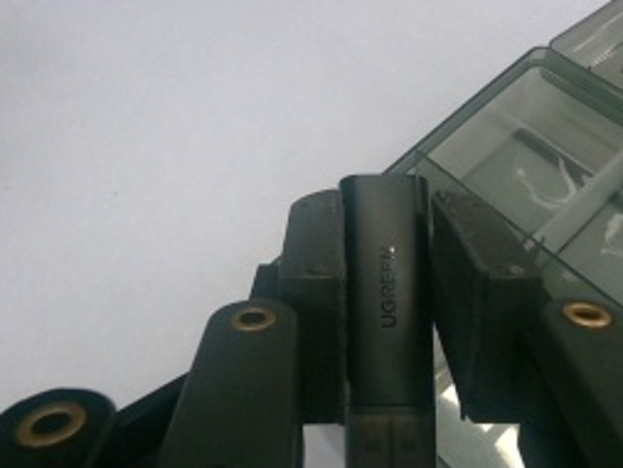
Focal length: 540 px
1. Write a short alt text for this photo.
A dark UGREEN device sits between the black jaws of a gripper, with a clear compartmented box behind it.
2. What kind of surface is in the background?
It is a plain, pale surface that looks white or light grey.
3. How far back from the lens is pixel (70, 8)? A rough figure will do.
12 inches
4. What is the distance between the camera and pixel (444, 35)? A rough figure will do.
10 inches
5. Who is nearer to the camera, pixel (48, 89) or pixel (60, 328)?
Pixel (60, 328)
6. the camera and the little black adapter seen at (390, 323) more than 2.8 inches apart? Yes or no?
Yes
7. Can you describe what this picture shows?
A black gripper has its two jaws on either side of a slim dark grey device marked UGREEN, with a see-through divided container at the right on a pale background.
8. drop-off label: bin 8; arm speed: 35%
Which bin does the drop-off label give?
The drop-off label gives bin 8.
